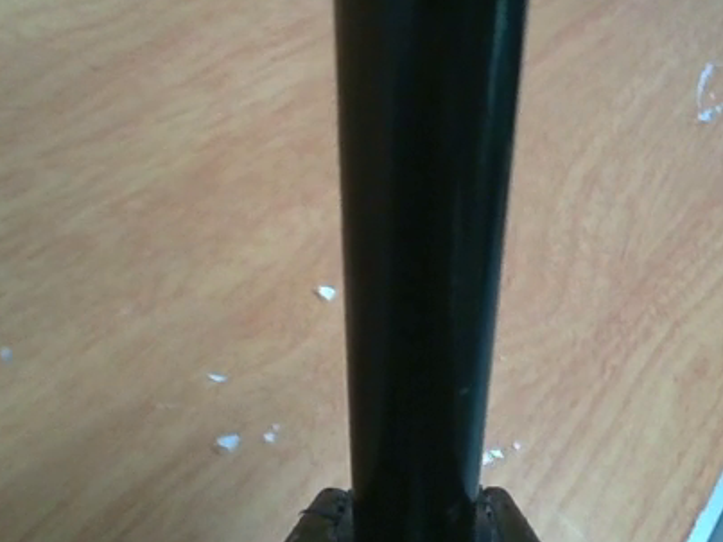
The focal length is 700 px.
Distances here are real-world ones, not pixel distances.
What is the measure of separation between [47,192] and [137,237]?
21mm

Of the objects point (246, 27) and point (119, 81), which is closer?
point (119, 81)

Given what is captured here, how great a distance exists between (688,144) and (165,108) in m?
0.187

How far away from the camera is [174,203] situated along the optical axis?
0.546 ft

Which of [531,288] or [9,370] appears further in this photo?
[531,288]

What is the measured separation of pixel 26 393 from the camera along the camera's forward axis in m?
0.138

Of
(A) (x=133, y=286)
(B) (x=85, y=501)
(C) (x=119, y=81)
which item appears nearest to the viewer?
(B) (x=85, y=501)

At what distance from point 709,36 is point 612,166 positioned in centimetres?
11.2

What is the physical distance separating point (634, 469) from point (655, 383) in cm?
2.9

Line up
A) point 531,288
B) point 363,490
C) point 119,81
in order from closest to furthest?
point 363,490 → point 119,81 → point 531,288

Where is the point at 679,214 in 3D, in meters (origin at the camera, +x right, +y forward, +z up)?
(0.110, 0.235, 0.020)

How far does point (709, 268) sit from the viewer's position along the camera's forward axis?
0.753 ft

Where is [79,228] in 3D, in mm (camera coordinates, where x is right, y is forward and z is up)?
(-61, 156, 9)

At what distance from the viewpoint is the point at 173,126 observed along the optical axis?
175 millimetres

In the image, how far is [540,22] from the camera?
25.0 centimetres

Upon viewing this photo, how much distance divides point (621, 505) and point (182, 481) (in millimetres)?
111

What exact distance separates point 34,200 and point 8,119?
0.021 meters

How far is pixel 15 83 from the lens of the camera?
0.539 feet

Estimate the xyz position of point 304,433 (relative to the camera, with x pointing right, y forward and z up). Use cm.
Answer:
(-1.2, 15.5, -3.6)

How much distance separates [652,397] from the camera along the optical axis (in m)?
0.196

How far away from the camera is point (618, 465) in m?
0.182

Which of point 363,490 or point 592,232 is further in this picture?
point 592,232

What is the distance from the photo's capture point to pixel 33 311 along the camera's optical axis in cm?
14.5
